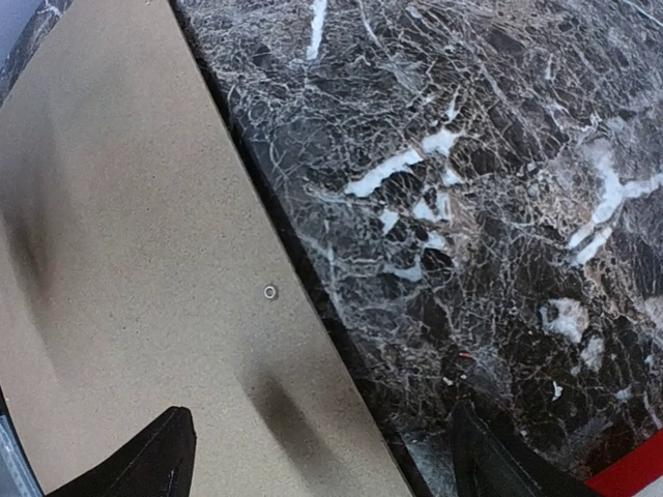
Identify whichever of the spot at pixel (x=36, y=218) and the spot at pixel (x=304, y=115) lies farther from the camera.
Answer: the spot at pixel (x=36, y=218)
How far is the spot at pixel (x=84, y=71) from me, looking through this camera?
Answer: 0.170 metres
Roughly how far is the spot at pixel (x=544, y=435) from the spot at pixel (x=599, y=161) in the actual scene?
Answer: 0.087 metres
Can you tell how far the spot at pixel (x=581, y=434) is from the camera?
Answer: 0.081 metres
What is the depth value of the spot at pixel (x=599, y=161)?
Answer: 0.084 metres
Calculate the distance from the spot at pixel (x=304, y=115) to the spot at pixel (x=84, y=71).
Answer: 0.166 metres
